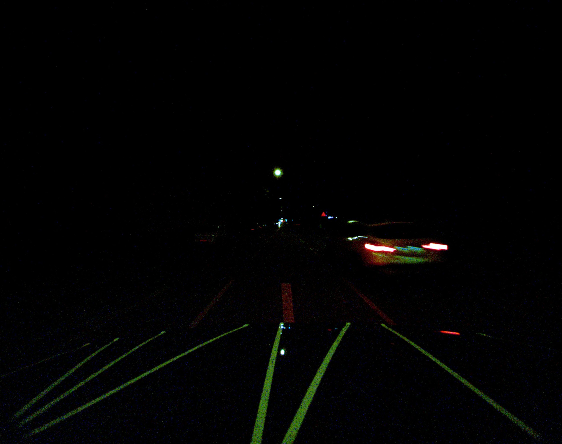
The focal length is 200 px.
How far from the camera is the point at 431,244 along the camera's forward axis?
11.9 feet

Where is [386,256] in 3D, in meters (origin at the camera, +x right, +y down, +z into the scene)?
(1.89, 0.58, 3.56)

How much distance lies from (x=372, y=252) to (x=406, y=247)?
756 mm

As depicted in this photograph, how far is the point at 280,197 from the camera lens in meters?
54.6

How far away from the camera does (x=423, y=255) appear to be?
320 centimetres

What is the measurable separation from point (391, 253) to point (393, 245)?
0.17m

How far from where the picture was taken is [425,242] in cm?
363

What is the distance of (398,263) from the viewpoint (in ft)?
11.0

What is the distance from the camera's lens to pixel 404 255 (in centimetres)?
329

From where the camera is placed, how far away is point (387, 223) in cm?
1262

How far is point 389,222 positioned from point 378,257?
32.5ft

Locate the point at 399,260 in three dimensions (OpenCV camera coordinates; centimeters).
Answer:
(201, 61, 338)

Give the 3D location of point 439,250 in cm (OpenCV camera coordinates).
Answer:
(262, 44, 328)

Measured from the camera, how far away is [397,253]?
3371 mm

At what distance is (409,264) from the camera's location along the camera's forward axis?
10.5ft
